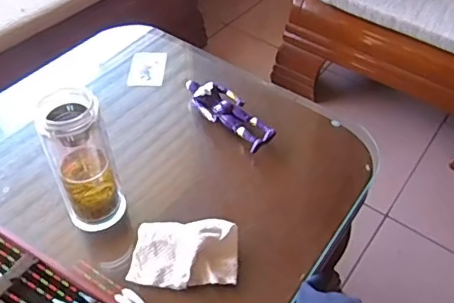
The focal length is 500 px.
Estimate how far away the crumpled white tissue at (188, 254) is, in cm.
61.6
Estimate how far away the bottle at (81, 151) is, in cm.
60.9
